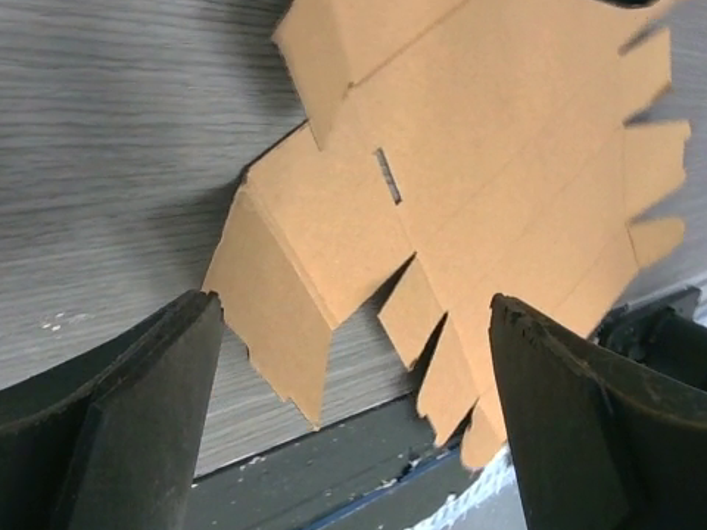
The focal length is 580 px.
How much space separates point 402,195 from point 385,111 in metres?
0.041

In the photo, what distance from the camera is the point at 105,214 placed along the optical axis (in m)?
0.174

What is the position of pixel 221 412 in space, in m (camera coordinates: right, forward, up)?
(-0.053, 0.235, -0.059)

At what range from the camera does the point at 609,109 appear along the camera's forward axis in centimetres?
33.8

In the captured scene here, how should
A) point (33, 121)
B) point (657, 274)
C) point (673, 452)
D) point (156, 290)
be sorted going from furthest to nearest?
point (657, 274)
point (156, 290)
point (33, 121)
point (673, 452)

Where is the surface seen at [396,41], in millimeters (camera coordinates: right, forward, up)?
(17, 217, 86)

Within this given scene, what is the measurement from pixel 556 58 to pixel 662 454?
264mm

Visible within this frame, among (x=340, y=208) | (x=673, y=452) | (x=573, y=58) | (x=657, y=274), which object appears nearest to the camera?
(x=673, y=452)

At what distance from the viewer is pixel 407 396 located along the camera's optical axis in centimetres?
31.8

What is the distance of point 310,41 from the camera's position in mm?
189

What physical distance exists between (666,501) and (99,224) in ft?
0.526

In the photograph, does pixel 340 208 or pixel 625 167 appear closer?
pixel 340 208

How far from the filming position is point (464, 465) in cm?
38.8

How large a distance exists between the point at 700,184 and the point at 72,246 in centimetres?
50.8

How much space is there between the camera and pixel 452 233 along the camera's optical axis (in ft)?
0.942

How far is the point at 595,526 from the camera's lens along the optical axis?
0.274 ft

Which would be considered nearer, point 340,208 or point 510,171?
point 340,208

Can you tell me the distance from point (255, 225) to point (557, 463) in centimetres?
13.8

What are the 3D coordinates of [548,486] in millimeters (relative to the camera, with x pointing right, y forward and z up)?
(35, 103, -39)

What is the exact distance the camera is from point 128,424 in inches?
3.63

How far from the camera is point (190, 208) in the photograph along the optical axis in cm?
19.1

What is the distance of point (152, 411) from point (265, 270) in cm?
11.8

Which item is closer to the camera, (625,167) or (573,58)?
(573,58)
